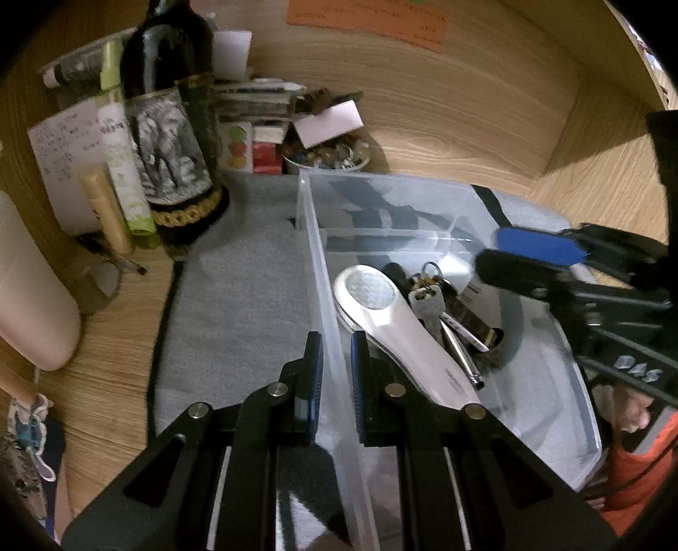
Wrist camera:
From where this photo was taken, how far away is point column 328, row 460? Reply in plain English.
Approximately 12.7 cm.
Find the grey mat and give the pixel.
column 237, row 288
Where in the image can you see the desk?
column 444, row 119
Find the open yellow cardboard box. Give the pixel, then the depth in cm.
There isn't an open yellow cardboard box in this view.
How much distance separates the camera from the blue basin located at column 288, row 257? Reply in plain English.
This photo doesn't show any blue basin.
